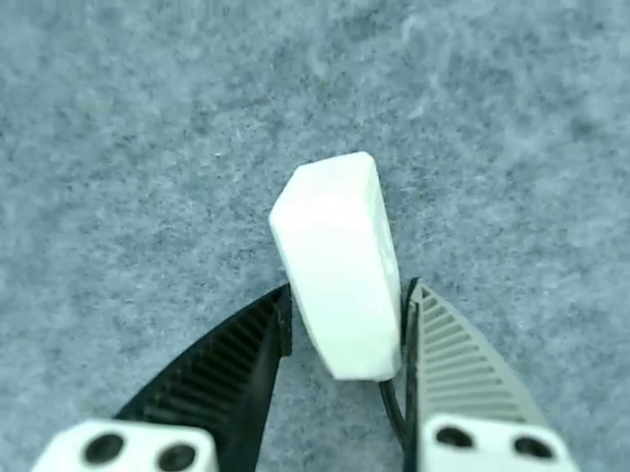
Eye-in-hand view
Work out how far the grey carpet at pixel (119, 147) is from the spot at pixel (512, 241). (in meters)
0.107 m
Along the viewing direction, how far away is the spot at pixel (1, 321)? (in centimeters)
13.1 cm
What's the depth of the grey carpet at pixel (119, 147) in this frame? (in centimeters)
11.5 cm
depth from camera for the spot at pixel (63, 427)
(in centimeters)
14.3 cm
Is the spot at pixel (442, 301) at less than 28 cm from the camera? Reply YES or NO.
YES
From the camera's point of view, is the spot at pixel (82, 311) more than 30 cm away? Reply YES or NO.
NO
